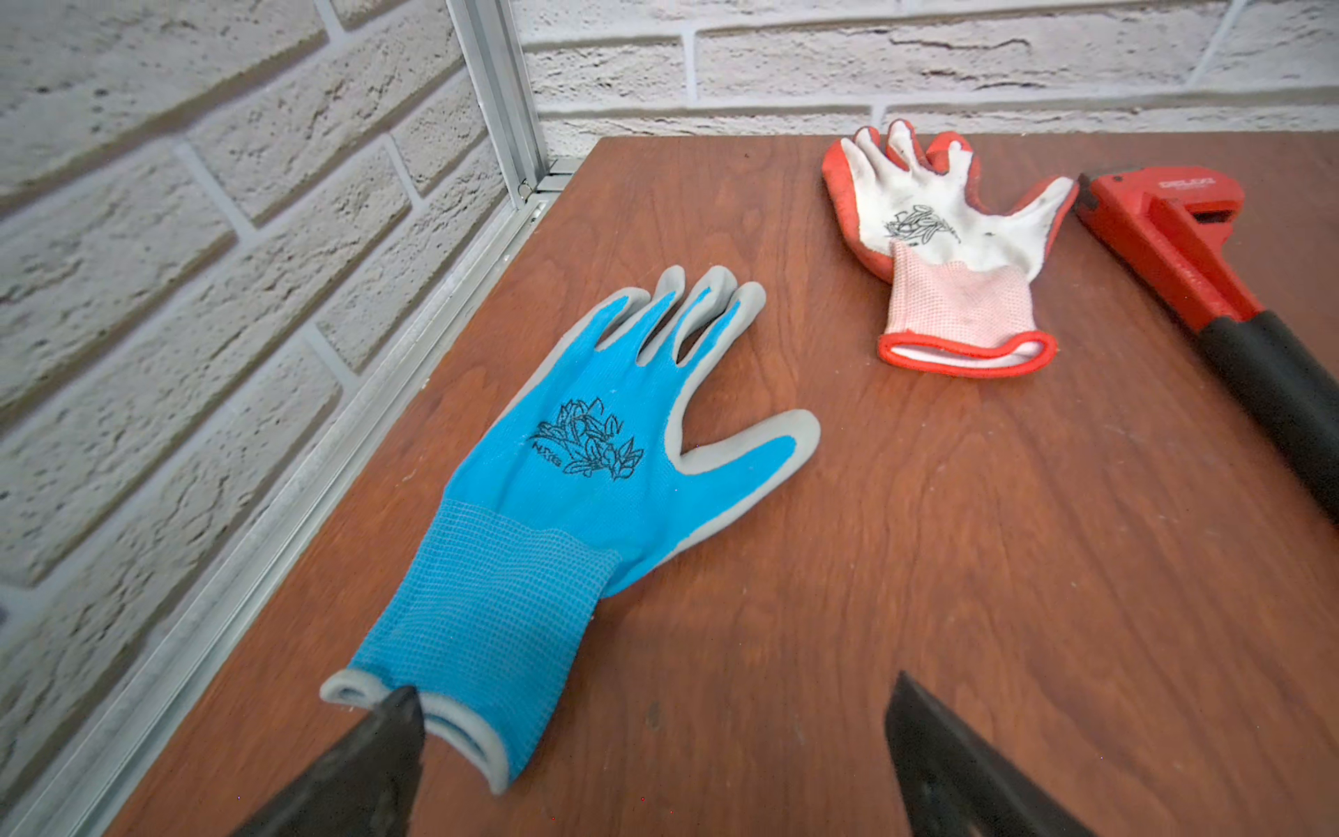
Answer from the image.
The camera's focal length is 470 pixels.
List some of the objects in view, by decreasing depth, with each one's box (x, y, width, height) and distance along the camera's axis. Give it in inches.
- white and red glove: [823, 120, 253, 258]; 8.9 in
- blue glove: [321, 266, 498, 527]; 7.3 in

